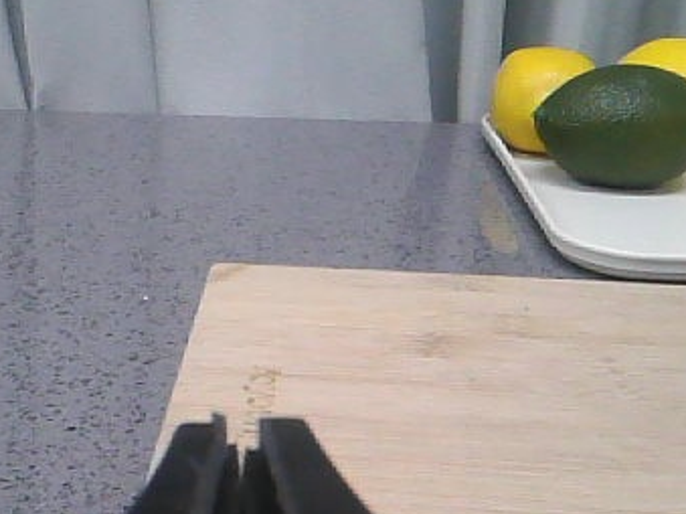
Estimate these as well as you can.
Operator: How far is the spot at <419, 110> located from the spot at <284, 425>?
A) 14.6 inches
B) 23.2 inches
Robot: B)
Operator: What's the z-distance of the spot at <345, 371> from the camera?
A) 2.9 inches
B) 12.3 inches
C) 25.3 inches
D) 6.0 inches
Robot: B)
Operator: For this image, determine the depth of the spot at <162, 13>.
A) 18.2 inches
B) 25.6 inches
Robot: B)
